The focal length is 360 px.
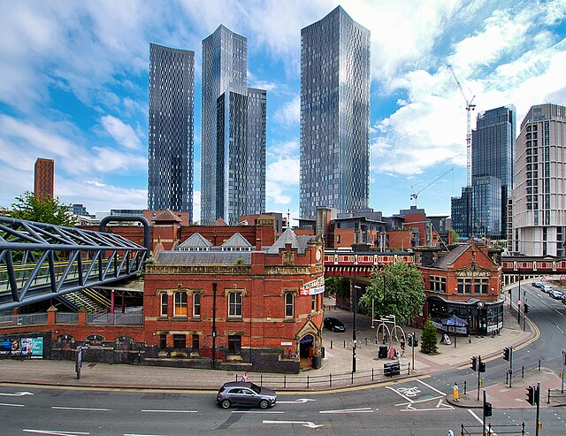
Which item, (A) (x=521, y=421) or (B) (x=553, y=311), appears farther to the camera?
(B) (x=553, y=311)

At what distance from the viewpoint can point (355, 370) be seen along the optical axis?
98.4 feet

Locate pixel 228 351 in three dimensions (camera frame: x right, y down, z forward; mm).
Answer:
(-4490, 11024, 29656)

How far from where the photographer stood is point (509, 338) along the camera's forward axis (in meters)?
41.2

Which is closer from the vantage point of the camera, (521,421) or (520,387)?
(521,421)

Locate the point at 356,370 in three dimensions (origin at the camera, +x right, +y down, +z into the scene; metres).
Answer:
(6.22, 12.81, 30.25)

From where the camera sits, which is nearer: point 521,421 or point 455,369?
point 521,421

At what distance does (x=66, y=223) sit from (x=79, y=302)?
19197 mm

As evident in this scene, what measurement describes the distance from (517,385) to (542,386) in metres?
1.66

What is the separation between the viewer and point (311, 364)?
30.6 meters

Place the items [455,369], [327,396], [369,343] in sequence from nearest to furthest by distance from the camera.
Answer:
[327,396] < [455,369] < [369,343]

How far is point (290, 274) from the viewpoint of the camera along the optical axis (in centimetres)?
2970

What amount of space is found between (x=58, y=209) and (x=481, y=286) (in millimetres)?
60926

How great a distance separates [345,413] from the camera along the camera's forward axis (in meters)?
22.2

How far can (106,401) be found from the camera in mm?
23250

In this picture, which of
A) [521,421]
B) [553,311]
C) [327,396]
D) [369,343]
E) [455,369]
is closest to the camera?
[521,421]

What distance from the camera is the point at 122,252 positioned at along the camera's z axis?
4872 cm

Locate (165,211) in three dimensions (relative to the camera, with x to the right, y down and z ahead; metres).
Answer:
(-20.66, -1.09, 63.34)

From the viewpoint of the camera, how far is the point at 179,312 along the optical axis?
3027 centimetres

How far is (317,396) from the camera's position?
2484cm

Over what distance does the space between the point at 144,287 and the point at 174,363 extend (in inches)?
268

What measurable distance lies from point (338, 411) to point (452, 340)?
23.6 m

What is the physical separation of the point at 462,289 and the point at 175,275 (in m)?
33.6
